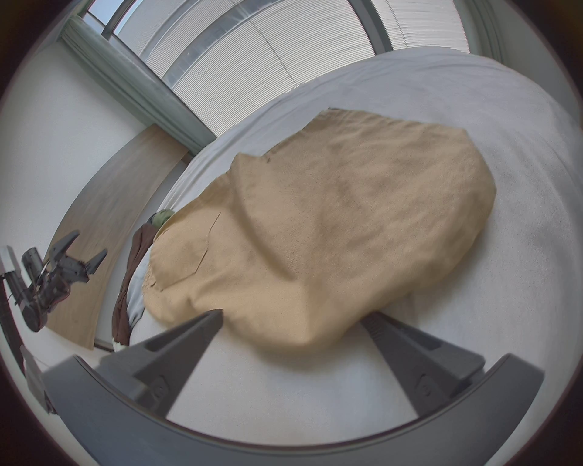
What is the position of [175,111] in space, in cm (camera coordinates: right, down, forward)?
(-83.1, -87.4, 78.8)

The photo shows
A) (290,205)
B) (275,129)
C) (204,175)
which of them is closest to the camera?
(290,205)

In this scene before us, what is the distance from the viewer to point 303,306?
9.1 cm

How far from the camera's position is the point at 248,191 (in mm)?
175

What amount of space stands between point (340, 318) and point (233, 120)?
137.5 cm

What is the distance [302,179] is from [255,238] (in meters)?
0.083

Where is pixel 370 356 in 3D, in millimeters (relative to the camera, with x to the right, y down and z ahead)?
(43, 67, 66)

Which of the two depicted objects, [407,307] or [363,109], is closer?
[407,307]

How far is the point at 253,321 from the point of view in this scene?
92 mm

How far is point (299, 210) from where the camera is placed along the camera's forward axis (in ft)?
0.482

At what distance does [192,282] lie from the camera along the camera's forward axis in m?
0.149

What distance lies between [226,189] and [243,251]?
0.132m

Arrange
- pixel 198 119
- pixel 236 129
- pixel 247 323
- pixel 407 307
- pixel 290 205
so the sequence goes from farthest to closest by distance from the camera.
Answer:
pixel 198 119
pixel 236 129
pixel 290 205
pixel 247 323
pixel 407 307

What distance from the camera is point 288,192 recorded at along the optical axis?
168 mm

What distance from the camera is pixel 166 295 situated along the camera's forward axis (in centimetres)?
16.1

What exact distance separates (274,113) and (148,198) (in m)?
0.917

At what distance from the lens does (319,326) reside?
0.246 ft

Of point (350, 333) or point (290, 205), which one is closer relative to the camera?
point (350, 333)

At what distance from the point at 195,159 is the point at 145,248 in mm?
913

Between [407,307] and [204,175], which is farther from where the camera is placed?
[204,175]

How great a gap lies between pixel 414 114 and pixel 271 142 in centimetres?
25.6

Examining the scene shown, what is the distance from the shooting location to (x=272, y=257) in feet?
0.428

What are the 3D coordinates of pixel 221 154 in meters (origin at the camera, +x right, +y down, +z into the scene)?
(-0.249, -0.282, 0.503)
